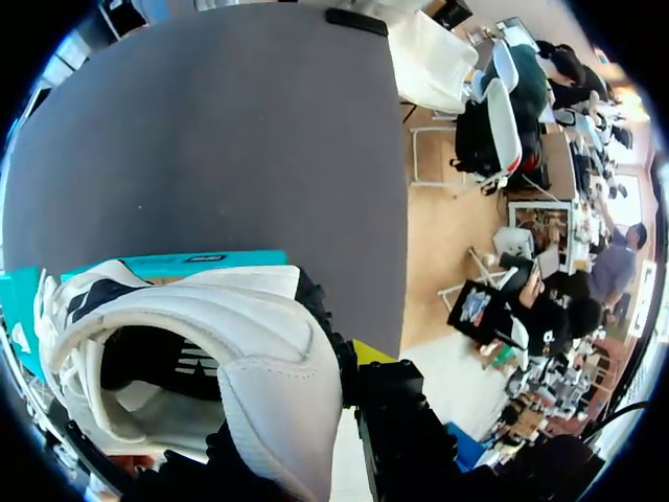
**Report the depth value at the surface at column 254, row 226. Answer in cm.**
33.5 centimetres

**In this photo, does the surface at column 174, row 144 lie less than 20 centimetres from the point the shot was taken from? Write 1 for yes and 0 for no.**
0

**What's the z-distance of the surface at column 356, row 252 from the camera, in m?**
0.388 metres

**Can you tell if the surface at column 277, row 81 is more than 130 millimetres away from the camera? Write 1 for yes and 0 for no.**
1

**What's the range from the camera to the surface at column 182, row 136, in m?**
0.275 metres

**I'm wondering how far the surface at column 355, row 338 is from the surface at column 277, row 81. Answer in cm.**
51.7 centimetres

